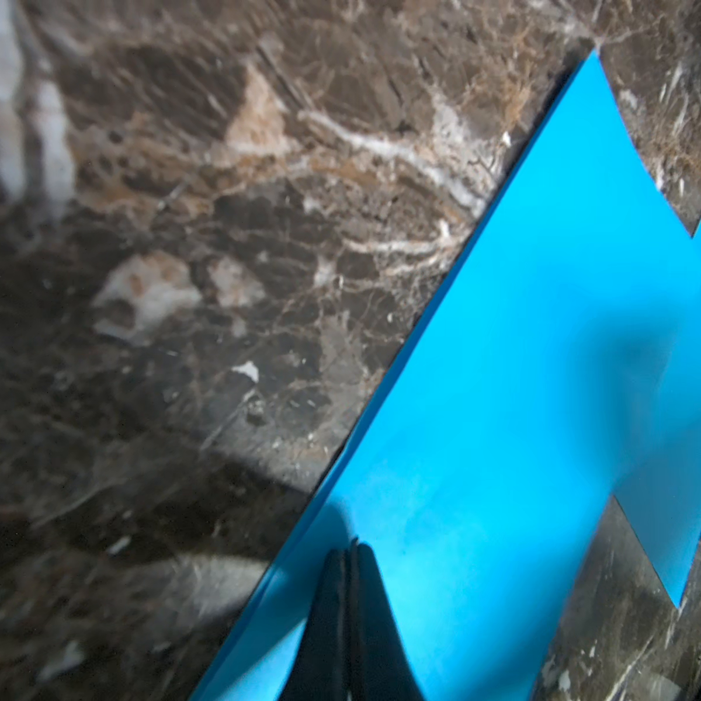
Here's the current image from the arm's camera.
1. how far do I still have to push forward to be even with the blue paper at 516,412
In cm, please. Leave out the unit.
4.4
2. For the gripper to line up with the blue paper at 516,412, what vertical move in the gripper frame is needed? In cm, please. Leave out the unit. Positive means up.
+0.9
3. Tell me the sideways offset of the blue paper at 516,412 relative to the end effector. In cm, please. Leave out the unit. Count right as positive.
+5.8
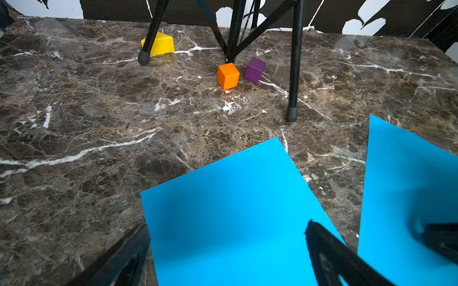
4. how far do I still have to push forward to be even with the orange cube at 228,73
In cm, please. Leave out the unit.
23.6
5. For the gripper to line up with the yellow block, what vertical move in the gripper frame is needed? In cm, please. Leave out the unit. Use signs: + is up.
+9.8
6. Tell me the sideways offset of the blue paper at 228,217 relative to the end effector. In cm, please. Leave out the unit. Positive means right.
+0.4
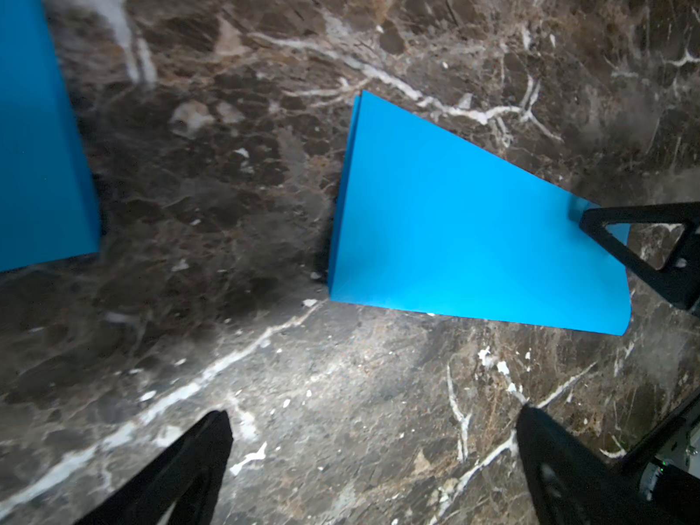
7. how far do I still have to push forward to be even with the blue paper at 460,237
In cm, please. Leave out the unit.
11.3
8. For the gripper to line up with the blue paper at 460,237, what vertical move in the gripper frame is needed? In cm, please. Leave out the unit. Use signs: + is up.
+1.1
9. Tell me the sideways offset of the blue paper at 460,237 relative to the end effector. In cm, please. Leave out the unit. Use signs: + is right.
+5.9
